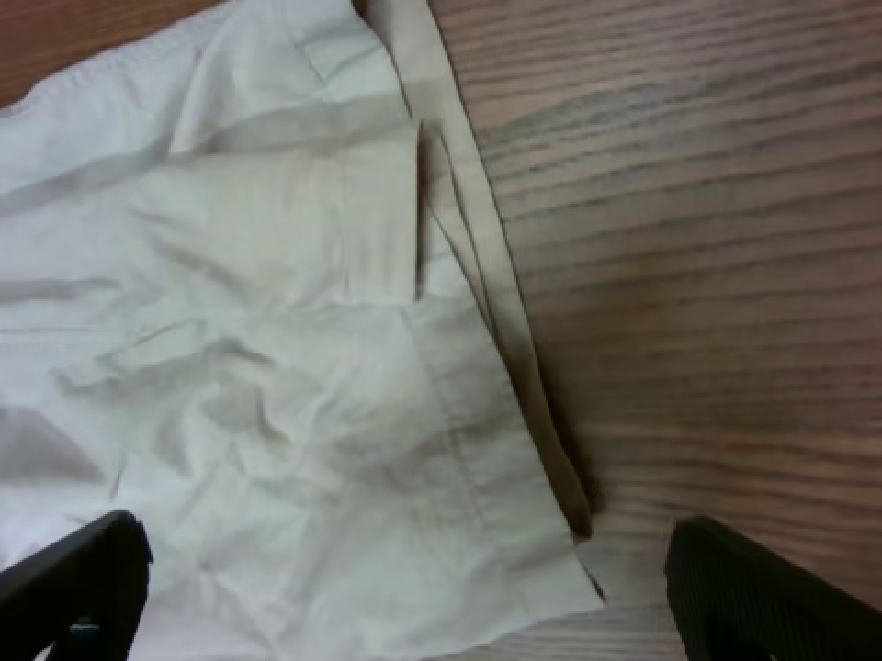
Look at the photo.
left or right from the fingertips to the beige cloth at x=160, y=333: Left.
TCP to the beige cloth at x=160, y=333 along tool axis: 180 mm.
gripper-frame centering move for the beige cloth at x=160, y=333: Left 116 mm, down 47 mm.
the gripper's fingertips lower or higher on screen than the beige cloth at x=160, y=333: Lower.
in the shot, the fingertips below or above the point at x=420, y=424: Below.
